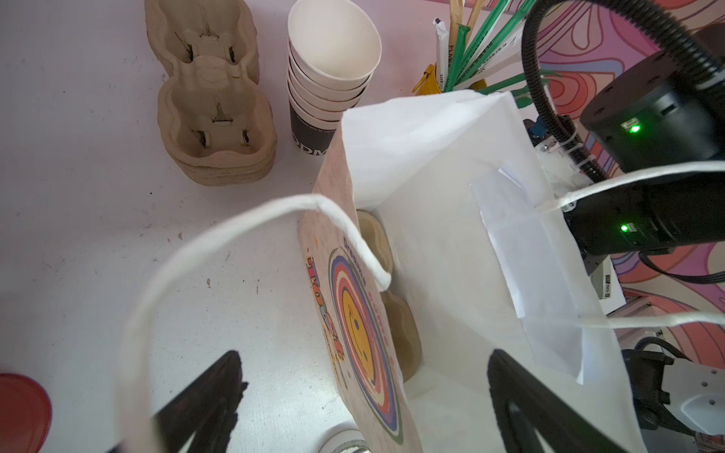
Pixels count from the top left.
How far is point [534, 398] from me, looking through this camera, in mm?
71 mm
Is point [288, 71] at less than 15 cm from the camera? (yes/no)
no
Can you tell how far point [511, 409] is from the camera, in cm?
8.2 cm
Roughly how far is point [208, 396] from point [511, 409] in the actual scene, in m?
0.095 m
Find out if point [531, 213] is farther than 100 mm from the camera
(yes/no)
yes
